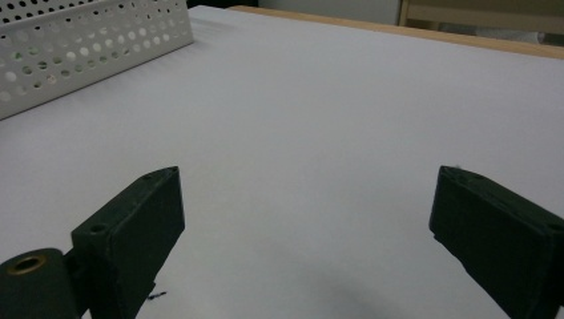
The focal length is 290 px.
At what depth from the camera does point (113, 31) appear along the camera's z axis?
1.126 ft

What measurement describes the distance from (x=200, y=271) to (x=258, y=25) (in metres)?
0.42

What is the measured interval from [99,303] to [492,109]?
11.07 inches

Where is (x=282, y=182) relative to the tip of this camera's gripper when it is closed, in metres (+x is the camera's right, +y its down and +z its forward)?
(-0.008, 0.009, 0.083)

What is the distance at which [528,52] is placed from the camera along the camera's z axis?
1.134ft

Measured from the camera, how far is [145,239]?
0.236 ft

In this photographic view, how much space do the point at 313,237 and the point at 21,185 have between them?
0.743ft

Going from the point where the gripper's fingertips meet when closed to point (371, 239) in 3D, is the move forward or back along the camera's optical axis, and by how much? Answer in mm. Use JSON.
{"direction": "forward", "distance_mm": 43}

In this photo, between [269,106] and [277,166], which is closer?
[277,166]

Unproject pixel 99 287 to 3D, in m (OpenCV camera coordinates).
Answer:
(-0.039, 0.028, 0.061)

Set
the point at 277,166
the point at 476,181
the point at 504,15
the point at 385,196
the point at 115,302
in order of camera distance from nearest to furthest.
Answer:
the point at 115,302
the point at 476,181
the point at 385,196
the point at 277,166
the point at 504,15

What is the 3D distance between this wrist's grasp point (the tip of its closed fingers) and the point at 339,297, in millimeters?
65

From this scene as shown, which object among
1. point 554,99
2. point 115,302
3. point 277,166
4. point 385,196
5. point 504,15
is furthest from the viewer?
point 504,15

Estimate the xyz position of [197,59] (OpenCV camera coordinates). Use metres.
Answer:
(-0.112, -0.133, 0.384)

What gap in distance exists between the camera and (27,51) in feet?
0.96

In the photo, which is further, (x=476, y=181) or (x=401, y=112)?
(x=401, y=112)

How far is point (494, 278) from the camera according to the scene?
0.242 feet

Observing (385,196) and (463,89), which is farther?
(463,89)

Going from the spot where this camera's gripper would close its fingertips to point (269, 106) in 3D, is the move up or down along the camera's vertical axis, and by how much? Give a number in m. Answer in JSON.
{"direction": "up", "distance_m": 0.055}

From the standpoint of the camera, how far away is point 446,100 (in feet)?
0.82

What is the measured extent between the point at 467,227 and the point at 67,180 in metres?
0.26

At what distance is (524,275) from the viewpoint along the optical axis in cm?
6.5

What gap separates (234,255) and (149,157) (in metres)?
0.12

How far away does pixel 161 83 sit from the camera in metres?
0.34

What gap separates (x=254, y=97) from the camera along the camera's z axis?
28.7 centimetres

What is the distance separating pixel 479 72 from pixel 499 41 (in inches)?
5.98

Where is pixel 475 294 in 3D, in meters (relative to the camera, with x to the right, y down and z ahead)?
(0.088, 0.061, 0.129)
